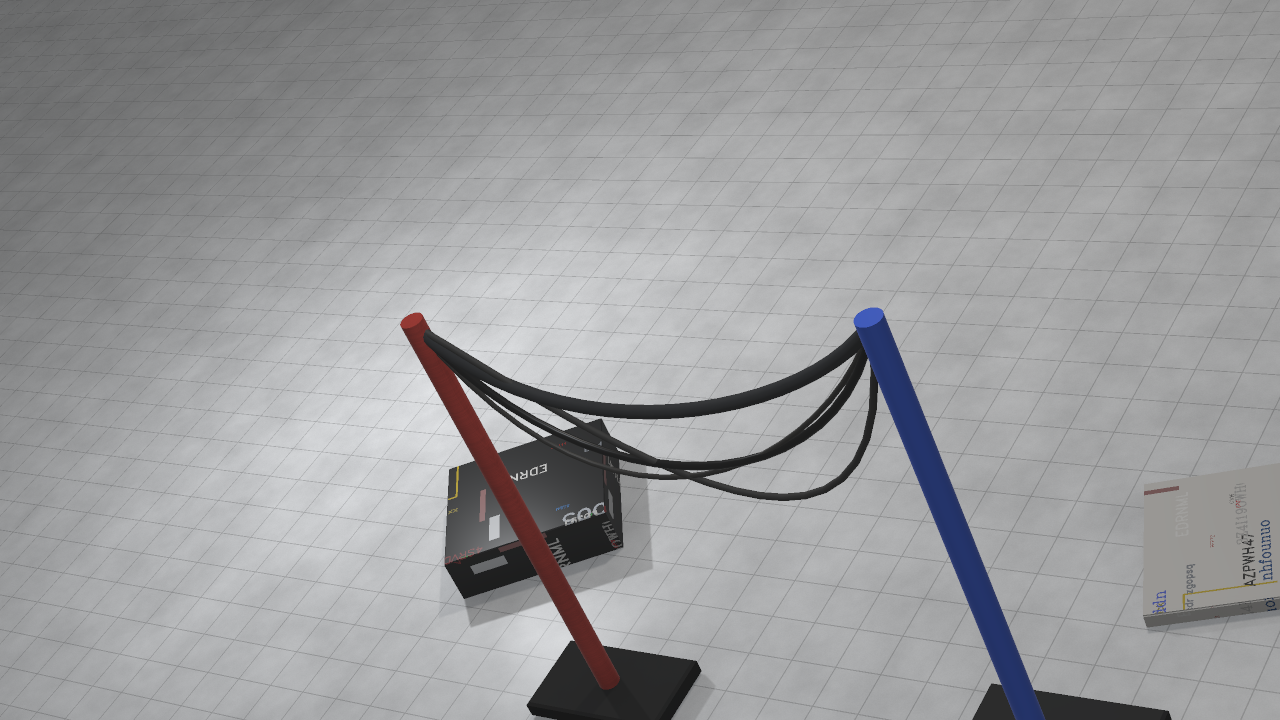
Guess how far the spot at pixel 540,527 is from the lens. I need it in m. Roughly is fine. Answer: ~1.8 m
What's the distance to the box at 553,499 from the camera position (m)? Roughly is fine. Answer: ~1.8 m
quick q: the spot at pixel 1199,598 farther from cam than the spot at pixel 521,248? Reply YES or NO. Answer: NO
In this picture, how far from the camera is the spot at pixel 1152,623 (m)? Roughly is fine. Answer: ~1.5 m
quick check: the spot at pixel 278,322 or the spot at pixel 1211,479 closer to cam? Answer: the spot at pixel 1211,479
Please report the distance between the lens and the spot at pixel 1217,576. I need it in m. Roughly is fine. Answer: ~1.5 m
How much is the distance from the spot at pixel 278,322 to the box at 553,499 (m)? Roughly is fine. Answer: ~0.6 m
